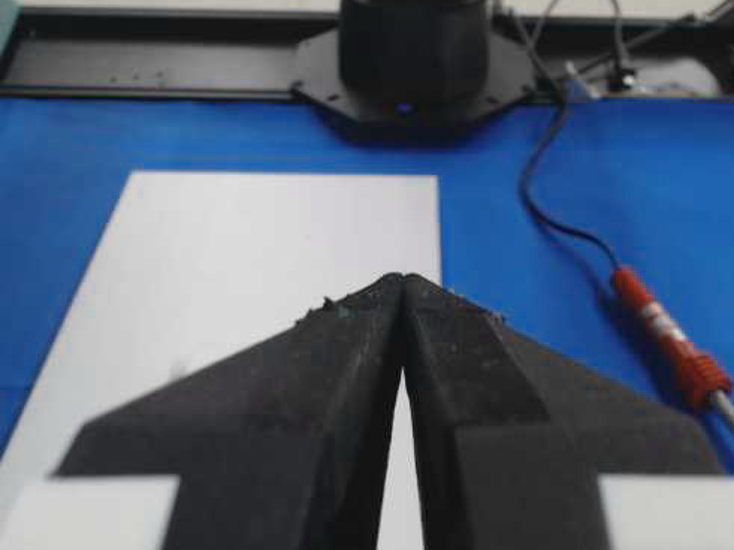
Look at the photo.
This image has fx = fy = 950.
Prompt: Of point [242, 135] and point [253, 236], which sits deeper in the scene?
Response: point [242, 135]

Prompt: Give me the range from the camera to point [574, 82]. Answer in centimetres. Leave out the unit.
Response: 73.6

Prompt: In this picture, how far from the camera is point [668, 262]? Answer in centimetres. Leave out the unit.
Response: 57.4

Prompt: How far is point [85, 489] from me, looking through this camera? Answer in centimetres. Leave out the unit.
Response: 7.1

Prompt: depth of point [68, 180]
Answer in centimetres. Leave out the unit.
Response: 64.7

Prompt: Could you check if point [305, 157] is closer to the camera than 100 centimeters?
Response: yes

